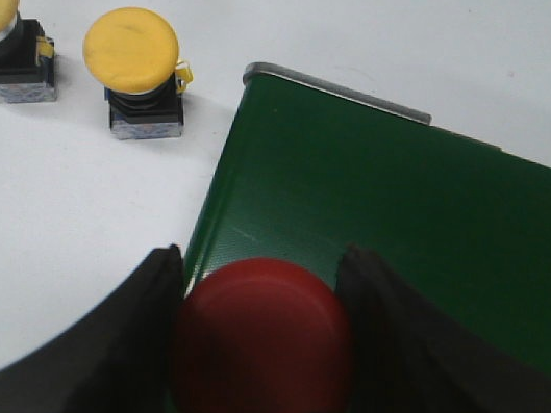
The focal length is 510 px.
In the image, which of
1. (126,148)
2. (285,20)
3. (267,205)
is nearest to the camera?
(267,205)

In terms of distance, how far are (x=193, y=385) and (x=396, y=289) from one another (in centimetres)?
4.4

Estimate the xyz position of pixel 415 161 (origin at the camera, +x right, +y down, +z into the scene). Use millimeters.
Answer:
(58, -19, 213)

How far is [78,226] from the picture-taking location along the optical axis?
0.846 ft

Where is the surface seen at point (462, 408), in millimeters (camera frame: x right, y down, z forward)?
(24, 26, 69)

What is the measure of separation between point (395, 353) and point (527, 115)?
26.3cm

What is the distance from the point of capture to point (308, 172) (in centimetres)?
20.6

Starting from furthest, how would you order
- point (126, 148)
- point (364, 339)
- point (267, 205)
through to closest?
1. point (126, 148)
2. point (267, 205)
3. point (364, 339)

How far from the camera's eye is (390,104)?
21.6cm

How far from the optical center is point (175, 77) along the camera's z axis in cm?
24.1

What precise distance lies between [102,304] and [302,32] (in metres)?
0.243

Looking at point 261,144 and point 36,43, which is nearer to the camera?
point 261,144

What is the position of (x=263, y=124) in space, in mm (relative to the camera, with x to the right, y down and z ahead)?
(-5, -34, 208)

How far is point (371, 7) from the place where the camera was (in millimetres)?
309

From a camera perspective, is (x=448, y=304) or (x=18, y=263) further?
(x=18, y=263)

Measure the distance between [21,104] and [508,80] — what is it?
280mm

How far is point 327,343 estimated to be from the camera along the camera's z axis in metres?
0.106

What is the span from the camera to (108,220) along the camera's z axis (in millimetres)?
260

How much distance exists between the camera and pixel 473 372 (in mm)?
74

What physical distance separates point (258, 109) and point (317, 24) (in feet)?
0.390

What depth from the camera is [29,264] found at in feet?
0.824

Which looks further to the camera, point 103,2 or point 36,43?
point 103,2

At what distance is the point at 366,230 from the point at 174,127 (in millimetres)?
117
